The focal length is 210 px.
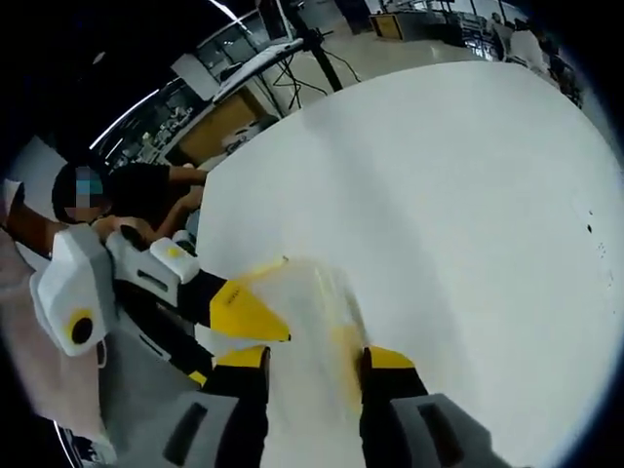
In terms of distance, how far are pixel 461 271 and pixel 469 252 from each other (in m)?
0.02

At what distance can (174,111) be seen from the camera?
276.5 cm

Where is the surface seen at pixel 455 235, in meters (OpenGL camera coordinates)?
(0.140, 0.012, -0.167)

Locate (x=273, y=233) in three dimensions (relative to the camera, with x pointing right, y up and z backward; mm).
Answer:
(-54, 19, -272)

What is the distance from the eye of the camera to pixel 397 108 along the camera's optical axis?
27.0cm

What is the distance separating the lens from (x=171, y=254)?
0.09 meters

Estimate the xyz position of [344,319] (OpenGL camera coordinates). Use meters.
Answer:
(0.029, -0.067, -0.183)

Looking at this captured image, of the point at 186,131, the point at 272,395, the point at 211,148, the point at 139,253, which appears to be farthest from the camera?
the point at 211,148

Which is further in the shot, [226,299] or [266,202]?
[266,202]

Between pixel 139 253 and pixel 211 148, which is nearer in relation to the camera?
pixel 139 253

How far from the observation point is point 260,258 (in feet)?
0.87

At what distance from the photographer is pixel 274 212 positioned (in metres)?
0.29

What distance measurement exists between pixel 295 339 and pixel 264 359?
0.12 m

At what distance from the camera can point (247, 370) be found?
78 millimetres

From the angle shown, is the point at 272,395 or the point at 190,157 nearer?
the point at 272,395

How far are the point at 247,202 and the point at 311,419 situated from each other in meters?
0.33

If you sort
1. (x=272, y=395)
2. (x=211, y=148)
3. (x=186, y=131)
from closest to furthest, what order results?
(x=272, y=395) → (x=186, y=131) → (x=211, y=148)

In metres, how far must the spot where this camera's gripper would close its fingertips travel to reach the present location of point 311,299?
0.08

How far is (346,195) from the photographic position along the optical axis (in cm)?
24.4

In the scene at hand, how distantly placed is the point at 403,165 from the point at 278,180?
191 millimetres

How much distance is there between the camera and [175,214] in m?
0.64

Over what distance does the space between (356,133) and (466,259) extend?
0.24 m

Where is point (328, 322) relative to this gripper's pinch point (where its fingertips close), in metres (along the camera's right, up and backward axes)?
(0.003, -0.018, -0.064)

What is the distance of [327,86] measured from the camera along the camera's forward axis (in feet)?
6.10

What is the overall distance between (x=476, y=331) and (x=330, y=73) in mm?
763

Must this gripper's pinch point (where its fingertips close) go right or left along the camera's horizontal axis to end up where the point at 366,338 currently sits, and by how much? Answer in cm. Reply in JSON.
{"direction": "right", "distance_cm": 3.7}

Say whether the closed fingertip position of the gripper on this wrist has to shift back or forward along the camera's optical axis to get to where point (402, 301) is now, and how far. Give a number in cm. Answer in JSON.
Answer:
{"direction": "forward", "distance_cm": 4.2}
